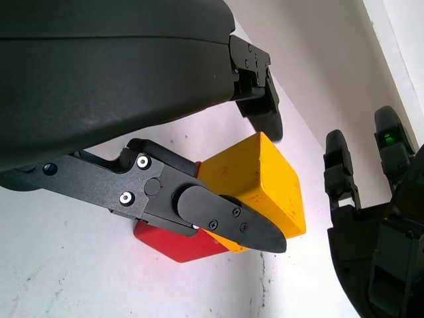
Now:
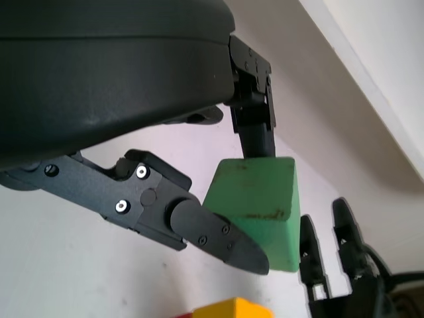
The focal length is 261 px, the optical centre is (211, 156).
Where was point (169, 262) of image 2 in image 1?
[181, 135]
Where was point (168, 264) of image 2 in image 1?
[180, 137]
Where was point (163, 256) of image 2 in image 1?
[176, 127]
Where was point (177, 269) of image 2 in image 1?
[188, 147]
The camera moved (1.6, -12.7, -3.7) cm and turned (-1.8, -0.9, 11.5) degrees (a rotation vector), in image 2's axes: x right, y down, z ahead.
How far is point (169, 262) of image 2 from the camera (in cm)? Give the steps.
Match in image 1: (181, 135)
Lens distortion: small
Corrected for the turn = (181, 135) rotated by (1.8, 0.9, -11.5) degrees = (181, 133)
Parallax in y = 133 − 262 = -129 px
Pixels from centre = 133 − 156 = -23 px
Depth = (focal length × move down − pixels from centre × move ahead) ÷ parallax = (261 × (-12.7) − (-23) × (-3.7)) ÷ (-129) = (-3314.7 − 85.1) ÷ (-129) = -3399.8 ÷ (-129) = 26.4 cm
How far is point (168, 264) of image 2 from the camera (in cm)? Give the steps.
Match in image 1: (180, 137)
Lens distortion: small
Corrected for the turn = (180, 137) rotated by (1.8, 0.9, -11.5) degrees = (180, 135)
Parallax in y = 135 − 264 = -129 px
Pixels from centre = 135 − 156 = -21 px
Depth = (focal length × move down − pixels from centre × move ahead) ÷ parallax = (261 × (-12.7) − (-21) × (-3.7)) ÷ (-129) = (-3314.7 − 77.7) ÷ (-129) = -3392.4 ÷ (-129) = 26.3 cm
